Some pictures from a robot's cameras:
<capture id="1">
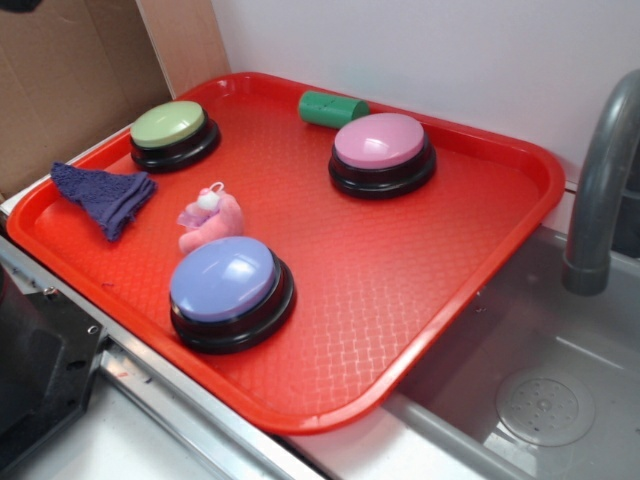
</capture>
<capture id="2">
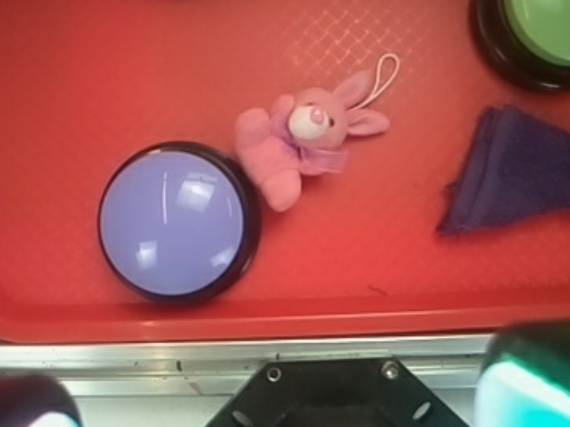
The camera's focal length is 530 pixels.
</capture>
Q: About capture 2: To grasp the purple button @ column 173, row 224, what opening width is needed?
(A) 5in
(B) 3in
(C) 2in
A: B
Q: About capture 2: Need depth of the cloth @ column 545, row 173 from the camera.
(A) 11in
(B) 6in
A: A
